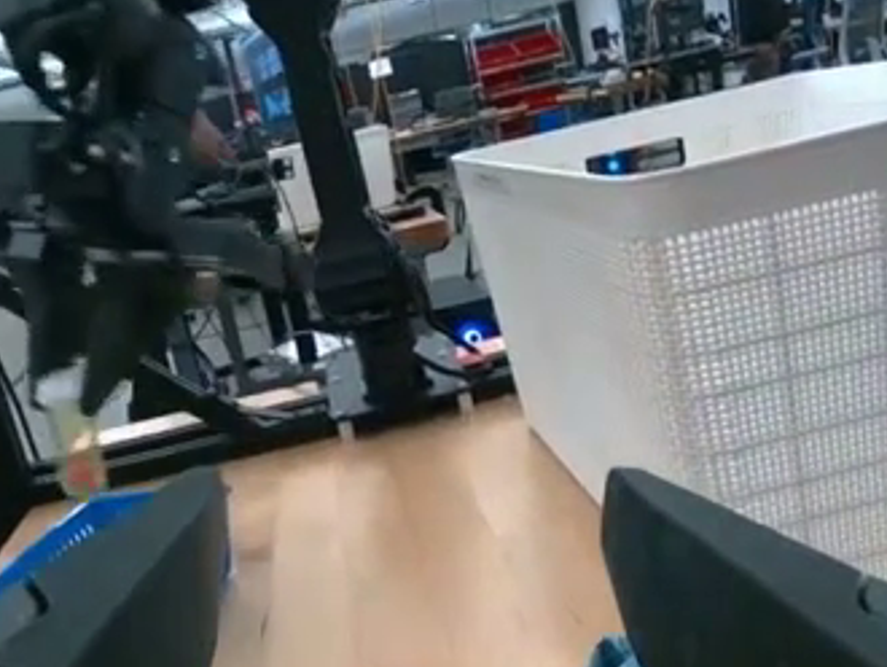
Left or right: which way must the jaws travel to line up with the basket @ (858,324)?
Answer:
Going by the photo, right.
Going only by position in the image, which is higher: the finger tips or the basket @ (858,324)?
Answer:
The basket @ (858,324) is higher in the image.
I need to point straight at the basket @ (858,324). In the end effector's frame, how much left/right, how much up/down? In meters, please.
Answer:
You'd move 0.197 m right and 0.054 m down.
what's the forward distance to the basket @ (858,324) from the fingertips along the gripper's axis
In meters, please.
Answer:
Around 0.238 m forward.
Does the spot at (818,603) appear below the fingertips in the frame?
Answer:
Yes.
